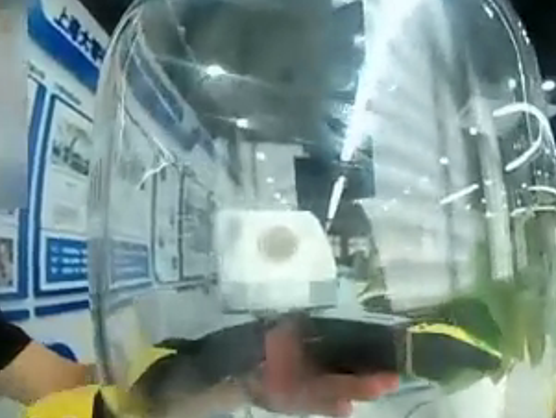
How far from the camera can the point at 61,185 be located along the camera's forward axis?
2071mm

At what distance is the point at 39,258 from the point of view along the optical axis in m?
1.837

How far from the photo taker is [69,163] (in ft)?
7.025

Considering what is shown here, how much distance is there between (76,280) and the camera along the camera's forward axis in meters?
2.198

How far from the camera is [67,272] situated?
2.103m

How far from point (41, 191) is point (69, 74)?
0.726m

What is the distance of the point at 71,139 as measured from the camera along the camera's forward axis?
7.028 ft

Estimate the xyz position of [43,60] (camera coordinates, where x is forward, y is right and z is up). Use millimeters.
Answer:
(1773, -1332, 795)

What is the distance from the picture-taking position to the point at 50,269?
1.931 m

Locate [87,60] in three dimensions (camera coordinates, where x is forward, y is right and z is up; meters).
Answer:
(2.237, -1.289, 0.954)

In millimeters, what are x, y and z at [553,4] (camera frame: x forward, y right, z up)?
(2033, 1935, 1515)

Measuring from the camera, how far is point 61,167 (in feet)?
6.765

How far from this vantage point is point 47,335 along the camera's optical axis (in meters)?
1.829
